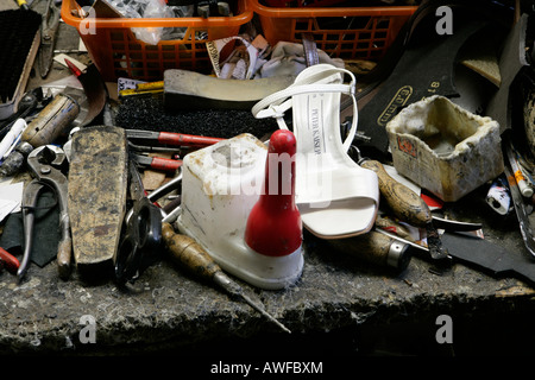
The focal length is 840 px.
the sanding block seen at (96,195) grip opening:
67 mm
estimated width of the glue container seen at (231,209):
128 mm
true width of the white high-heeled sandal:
67 mm
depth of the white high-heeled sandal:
1033 mm
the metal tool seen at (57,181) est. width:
51 mm
